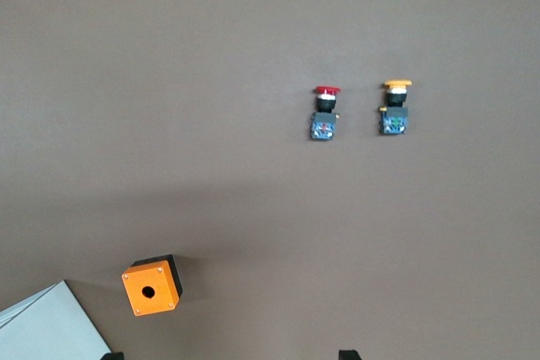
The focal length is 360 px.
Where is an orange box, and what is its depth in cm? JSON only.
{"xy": [153, 284], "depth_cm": 59.4}
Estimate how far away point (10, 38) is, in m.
0.559
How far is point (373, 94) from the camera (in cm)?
56.1
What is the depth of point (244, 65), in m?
0.557
